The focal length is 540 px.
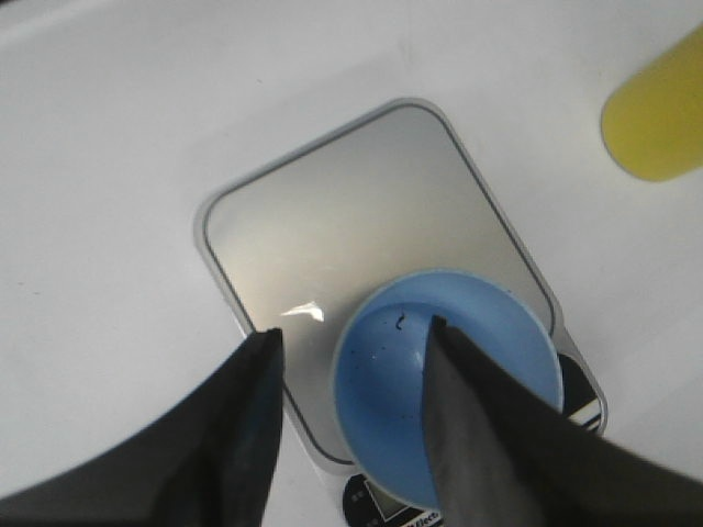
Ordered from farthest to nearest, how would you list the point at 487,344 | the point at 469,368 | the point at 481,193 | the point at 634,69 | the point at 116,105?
the point at 634,69 > the point at 116,105 > the point at 481,193 > the point at 487,344 > the point at 469,368

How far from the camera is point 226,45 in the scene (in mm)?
308

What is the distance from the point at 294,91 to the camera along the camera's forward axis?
30.8 centimetres

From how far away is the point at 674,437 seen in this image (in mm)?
302

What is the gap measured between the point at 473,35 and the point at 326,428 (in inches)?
9.48

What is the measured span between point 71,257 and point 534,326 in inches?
9.01

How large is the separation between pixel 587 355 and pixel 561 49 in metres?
0.184

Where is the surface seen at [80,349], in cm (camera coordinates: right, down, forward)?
(-13.6, 5.6, 27.3)

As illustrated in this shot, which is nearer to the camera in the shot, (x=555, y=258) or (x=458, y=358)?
(x=458, y=358)

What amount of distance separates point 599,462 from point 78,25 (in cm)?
32.9

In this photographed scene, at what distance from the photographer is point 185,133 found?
297 millimetres

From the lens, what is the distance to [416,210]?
0.266 metres

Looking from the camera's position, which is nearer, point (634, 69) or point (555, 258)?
point (555, 258)

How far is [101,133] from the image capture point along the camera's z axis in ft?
0.958

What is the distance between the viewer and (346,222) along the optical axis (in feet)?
0.853

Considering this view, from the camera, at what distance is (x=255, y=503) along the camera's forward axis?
0.315 feet

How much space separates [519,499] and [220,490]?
41 mm

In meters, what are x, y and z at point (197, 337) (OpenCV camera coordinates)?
(-0.081, 0.051, 0.280)

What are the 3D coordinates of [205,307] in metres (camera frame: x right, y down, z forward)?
(-0.077, 0.036, 0.283)

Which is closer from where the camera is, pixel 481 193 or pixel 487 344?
pixel 487 344

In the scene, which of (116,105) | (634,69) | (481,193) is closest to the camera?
(481,193)

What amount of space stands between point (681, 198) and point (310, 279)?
234 mm

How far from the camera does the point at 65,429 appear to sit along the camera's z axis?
26.6 cm
